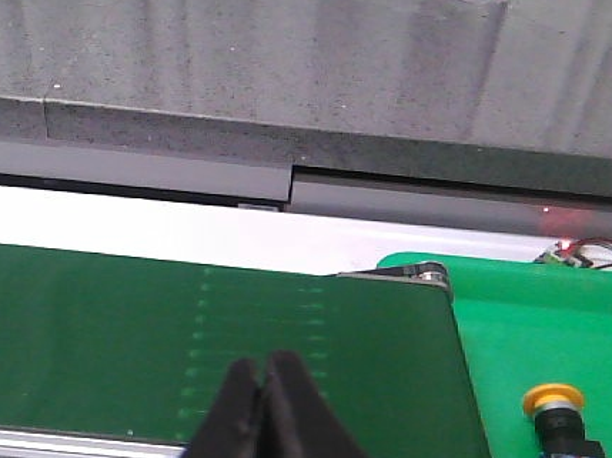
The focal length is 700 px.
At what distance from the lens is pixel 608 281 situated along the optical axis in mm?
580

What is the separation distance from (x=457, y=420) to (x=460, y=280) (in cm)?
19.8

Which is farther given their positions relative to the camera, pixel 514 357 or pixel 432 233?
pixel 432 233

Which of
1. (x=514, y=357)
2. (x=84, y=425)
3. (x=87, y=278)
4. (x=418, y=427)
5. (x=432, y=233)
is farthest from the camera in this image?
(x=432, y=233)

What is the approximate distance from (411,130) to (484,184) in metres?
0.09

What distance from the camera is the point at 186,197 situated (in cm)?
66.0

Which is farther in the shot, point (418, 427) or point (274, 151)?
point (274, 151)

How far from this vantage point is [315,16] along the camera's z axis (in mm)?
847

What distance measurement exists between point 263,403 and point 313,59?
2.193 feet

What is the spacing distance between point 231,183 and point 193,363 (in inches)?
10.80

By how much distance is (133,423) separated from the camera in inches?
14.31

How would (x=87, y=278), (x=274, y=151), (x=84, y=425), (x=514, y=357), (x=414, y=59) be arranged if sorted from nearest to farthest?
(x=84, y=425) < (x=87, y=278) < (x=514, y=357) < (x=274, y=151) < (x=414, y=59)

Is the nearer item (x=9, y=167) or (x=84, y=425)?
(x=84, y=425)

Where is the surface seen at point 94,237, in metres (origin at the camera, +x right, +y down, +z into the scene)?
(-0.183, 0.007, 0.599)

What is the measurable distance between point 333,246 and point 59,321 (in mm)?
278

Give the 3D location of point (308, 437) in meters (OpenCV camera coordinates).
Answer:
(0.000, 0.025, 0.086)

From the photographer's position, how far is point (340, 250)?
62.5 centimetres

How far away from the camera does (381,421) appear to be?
0.39 m

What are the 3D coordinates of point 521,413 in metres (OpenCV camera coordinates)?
(0.145, 0.125, 0.493)

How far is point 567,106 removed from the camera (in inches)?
27.57

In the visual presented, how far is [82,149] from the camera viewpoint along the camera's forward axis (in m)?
0.62

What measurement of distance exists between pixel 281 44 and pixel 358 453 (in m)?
0.71

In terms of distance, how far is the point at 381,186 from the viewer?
65.6 cm
